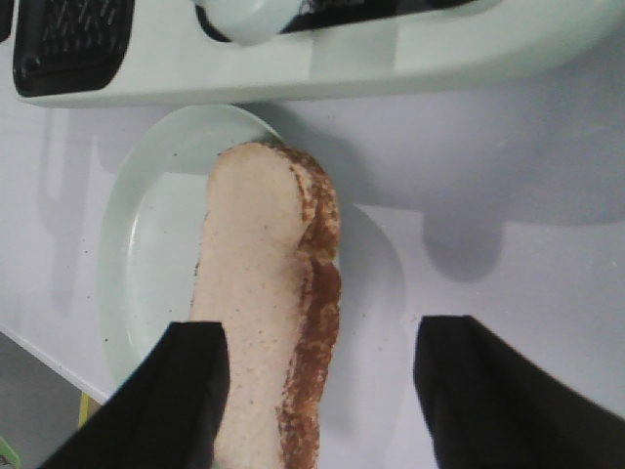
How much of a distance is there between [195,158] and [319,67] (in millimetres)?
136

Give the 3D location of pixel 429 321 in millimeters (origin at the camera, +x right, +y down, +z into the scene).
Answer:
(27, 22, 109)

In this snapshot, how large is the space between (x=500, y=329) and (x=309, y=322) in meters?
0.07

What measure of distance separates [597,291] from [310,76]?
0.12m

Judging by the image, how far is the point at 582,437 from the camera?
0.221 feet

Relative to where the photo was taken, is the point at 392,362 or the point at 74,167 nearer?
the point at 392,362

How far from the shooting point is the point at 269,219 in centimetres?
18.8

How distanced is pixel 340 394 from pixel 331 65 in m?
0.14

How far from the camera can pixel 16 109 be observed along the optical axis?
44.5 centimetres

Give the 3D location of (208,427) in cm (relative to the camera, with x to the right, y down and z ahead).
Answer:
(-1.9, 3.8, 8.9)

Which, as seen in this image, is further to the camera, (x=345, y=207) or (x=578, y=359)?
(x=345, y=207)

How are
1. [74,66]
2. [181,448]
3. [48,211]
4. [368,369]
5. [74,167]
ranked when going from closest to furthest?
[181,448] → [368,369] → [74,66] → [74,167] → [48,211]

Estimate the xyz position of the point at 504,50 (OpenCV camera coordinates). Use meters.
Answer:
(0.050, -0.044, 0.124)

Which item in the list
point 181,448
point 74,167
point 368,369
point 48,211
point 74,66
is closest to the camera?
point 181,448

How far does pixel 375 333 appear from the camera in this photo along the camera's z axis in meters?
0.21

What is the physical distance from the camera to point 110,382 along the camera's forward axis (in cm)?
33.5

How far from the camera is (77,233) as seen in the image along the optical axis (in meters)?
0.37

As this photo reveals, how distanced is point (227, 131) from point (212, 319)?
0.322 feet

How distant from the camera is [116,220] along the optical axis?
30.7cm

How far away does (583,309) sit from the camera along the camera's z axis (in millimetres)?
160

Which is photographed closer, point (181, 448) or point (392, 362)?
point (181, 448)

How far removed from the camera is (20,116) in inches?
17.29

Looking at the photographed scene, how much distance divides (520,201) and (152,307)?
0.713 ft
